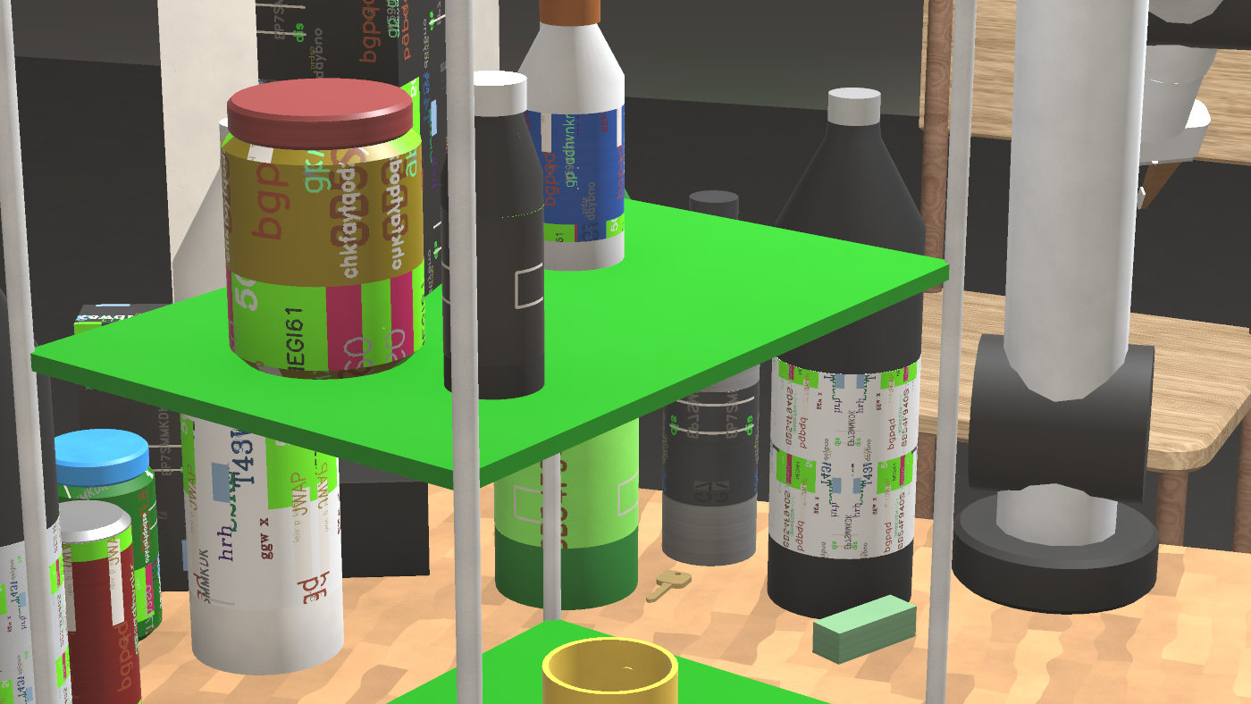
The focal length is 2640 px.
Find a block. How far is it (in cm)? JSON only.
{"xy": [864, 629], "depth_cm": 152.3}
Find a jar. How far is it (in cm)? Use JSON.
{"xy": [323, 228], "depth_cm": 112.2}
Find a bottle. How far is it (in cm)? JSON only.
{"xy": [577, 136], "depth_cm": 129.0}
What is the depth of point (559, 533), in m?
1.540
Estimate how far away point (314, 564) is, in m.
1.493
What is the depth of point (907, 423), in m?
1.554
